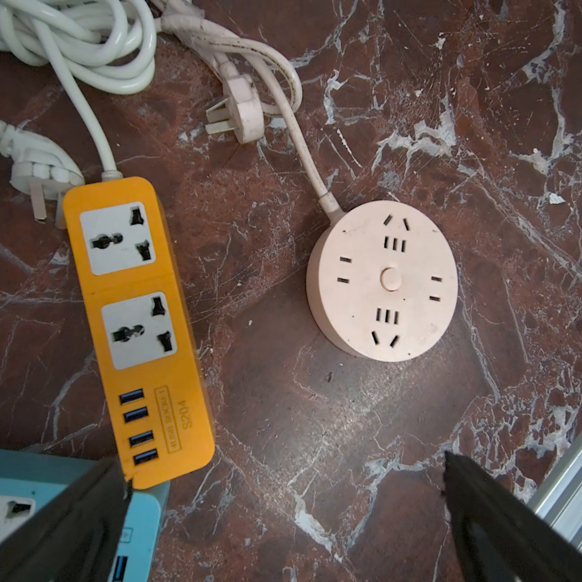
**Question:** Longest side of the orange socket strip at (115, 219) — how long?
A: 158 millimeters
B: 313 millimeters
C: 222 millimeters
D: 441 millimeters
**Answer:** A

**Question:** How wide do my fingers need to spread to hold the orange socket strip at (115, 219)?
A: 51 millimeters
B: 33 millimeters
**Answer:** A

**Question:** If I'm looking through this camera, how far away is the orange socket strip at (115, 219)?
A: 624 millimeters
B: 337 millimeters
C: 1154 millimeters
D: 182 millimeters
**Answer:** D

